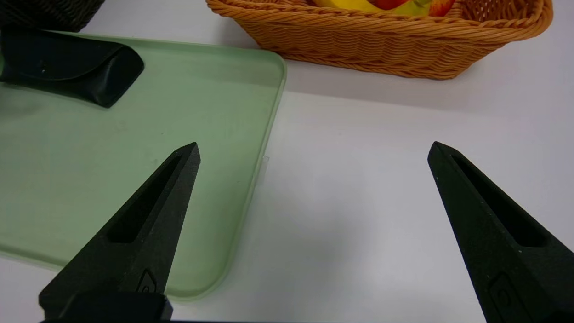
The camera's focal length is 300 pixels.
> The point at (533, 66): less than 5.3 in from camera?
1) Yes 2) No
2)
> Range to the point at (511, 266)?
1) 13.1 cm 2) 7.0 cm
2)
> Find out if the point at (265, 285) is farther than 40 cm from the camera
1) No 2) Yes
1)
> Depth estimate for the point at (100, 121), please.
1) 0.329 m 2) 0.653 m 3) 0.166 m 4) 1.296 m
1)
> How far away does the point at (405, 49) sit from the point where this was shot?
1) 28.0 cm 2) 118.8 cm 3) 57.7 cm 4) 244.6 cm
1)
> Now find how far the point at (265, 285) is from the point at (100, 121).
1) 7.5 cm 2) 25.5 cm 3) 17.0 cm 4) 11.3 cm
2)
